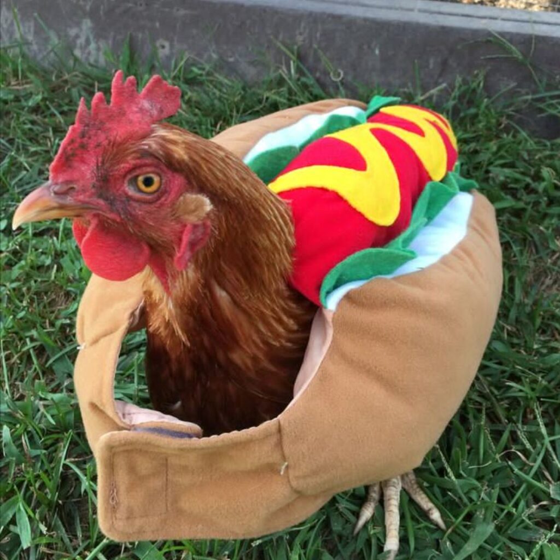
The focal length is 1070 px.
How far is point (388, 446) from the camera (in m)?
0.608
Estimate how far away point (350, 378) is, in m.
0.616
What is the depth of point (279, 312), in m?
0.631
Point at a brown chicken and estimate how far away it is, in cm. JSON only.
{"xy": [185, 254], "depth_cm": 57.1}
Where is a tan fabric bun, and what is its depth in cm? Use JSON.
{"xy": [330, 413], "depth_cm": 60.2}
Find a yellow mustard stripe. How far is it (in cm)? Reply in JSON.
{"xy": [354, 182], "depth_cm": 65.5}
